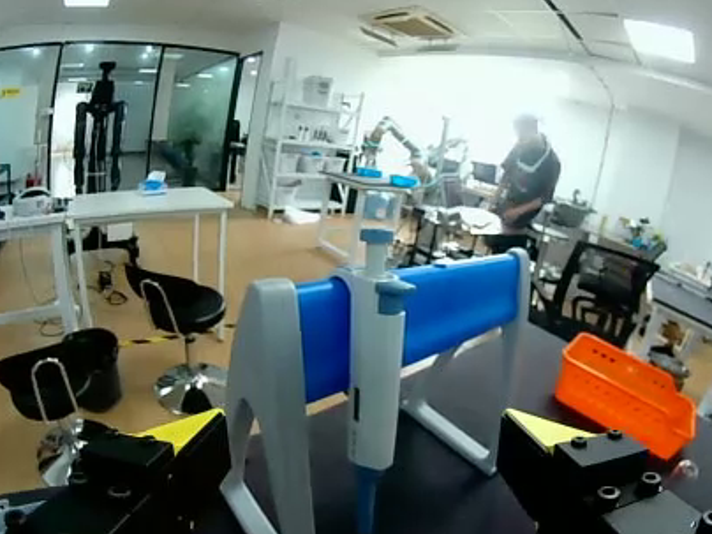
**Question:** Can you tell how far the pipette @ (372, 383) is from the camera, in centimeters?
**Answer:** 20.2 cm

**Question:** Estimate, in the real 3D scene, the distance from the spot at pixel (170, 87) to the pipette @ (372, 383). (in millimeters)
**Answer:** 5820 mm

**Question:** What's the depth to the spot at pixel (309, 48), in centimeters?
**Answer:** 433.6 cm

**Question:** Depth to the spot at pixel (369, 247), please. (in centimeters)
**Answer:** 20.3 cm

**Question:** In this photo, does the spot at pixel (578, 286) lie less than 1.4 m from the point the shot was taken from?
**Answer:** no

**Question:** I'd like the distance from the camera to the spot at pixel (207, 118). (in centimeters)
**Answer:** 512.8 cm

